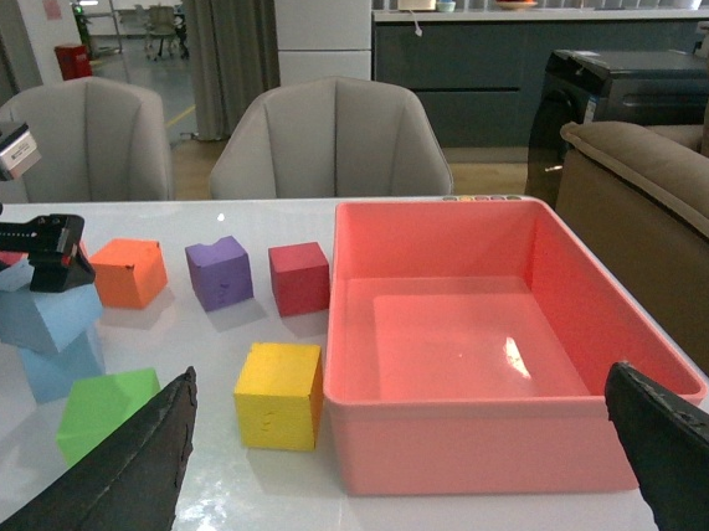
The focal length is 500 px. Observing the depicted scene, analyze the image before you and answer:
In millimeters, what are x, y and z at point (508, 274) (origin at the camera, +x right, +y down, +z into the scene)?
(194, 12, 629)

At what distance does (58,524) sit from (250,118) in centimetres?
103.2

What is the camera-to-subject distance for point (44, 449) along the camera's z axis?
1.322 feet

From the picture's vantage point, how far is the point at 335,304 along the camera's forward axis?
0.412 m

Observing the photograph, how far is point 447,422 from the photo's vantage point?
31.4 cm

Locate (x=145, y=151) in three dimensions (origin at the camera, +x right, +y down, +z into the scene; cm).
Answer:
(-43.0, -23.4, 100.4)

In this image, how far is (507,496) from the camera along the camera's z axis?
368 mm

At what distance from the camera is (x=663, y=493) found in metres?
0.085

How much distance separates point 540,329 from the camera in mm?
539

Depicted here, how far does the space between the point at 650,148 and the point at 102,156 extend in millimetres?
1384

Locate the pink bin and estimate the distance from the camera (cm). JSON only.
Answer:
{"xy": [489, 436], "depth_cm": 32.4}

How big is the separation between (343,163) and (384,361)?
65.2 cm

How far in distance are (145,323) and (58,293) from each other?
0.173 metres

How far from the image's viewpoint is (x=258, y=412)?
0.381 m

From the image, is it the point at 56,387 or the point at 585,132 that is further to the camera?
the point at 585,132

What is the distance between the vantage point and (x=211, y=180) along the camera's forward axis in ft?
3.112

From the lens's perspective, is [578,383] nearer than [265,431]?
No

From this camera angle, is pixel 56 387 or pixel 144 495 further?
pixel 56 387
